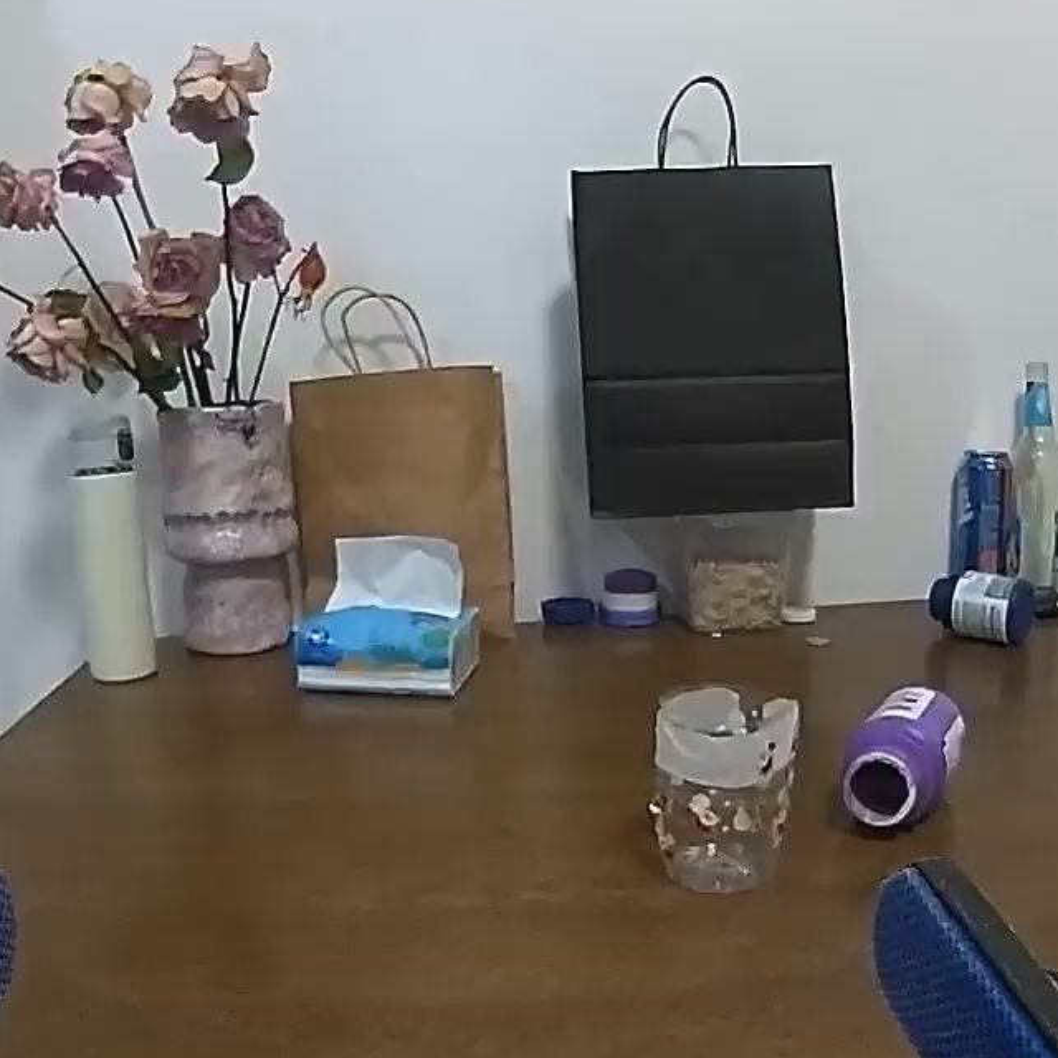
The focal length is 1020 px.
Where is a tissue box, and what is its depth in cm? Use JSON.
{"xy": [387, 640], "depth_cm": 82.1}
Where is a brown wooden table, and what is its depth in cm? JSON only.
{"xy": [384, 938], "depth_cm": 45.7}
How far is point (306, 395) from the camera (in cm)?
100.2
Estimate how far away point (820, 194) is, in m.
0.86
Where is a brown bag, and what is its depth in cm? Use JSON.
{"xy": [404, 475], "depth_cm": 99.1}
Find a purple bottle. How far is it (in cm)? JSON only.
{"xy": [900, 759], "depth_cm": 50.4}
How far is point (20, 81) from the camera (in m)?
0.98
